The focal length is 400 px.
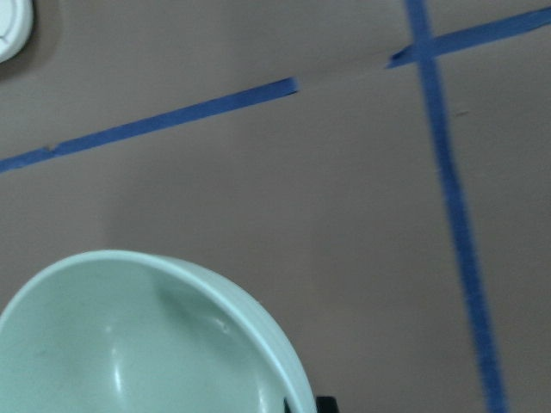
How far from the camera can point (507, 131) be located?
0.197 m

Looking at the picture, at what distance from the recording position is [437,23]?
207 millimetres

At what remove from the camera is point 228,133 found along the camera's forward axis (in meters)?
0.252

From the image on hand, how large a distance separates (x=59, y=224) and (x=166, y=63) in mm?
150

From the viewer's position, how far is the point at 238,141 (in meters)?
0.250

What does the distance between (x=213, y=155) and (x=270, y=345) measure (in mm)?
137

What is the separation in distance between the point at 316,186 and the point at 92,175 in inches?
6.71

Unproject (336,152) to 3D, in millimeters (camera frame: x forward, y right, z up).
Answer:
(228, 34, 30)

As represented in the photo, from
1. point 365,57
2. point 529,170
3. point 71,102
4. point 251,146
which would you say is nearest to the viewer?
point 529,170

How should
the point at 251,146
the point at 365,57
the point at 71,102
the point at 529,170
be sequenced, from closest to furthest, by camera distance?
the point at 529,170, the point at 365,57, the point at 251,146, the point at 71,102

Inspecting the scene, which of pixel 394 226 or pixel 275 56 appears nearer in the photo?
pixel 394 226

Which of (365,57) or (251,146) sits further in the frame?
(251,146)

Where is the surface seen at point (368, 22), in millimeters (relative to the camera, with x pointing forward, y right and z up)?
(219, 51, 100)

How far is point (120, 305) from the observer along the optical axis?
18.4 cm

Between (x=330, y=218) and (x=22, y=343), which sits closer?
(x=22, y=343)

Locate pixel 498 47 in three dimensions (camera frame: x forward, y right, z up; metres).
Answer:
(0.197, 0.110, 0.078)

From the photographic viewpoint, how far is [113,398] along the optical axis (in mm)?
188

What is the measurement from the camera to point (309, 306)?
236 millimetres

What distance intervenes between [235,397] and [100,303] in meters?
0.076

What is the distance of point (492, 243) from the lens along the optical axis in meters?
0.201

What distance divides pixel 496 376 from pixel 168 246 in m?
0.207

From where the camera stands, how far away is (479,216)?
0.203 meters

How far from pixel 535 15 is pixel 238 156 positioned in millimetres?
172
